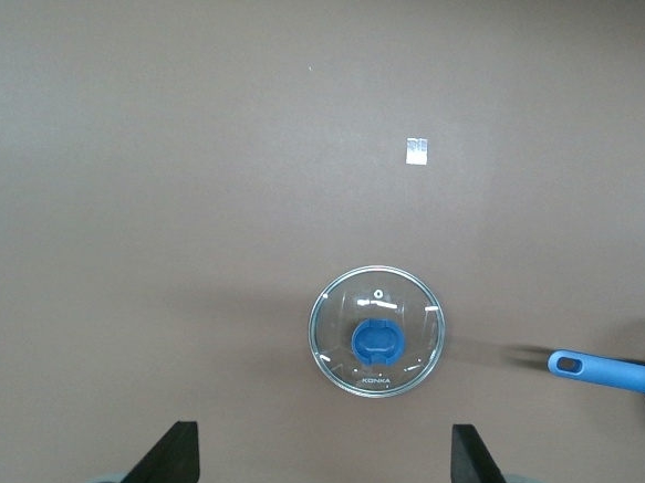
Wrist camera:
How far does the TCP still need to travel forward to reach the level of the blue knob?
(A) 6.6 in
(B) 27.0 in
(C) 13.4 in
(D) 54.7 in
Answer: C
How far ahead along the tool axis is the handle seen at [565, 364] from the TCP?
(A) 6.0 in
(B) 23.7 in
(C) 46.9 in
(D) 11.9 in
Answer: D
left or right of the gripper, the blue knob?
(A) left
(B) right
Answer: B
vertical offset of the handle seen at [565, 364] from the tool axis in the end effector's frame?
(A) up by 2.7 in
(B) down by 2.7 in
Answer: B
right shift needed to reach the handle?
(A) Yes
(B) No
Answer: A
